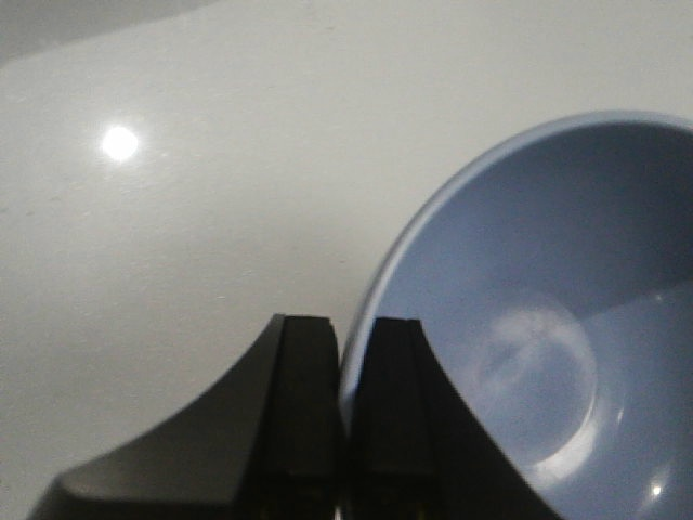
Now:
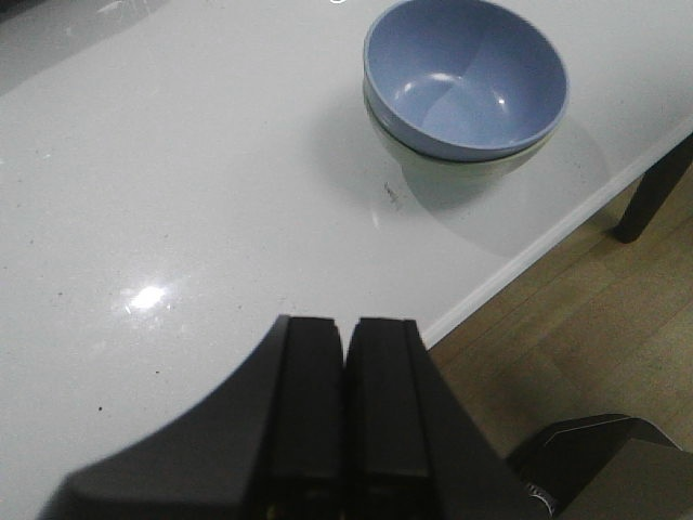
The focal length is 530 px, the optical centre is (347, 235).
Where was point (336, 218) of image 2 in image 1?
hidden
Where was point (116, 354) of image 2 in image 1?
out of view
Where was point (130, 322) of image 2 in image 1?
out of view
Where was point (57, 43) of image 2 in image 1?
[54, 19]
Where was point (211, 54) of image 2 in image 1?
[277, 119]
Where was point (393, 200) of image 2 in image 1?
hidden
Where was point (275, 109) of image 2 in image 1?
[348, 248]
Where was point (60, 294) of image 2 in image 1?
out of view
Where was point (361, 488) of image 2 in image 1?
on the gripper
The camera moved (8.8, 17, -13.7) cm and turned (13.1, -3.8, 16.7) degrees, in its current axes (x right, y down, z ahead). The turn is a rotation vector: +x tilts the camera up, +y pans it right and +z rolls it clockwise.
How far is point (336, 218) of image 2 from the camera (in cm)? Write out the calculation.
Match in image 1: hidden, so can't triangulate
Depth ≈ 37.2 cm
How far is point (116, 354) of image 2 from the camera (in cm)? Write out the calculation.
Match in image 1: out of view, so can't triangulate
Depth ≈ 33.5 cm
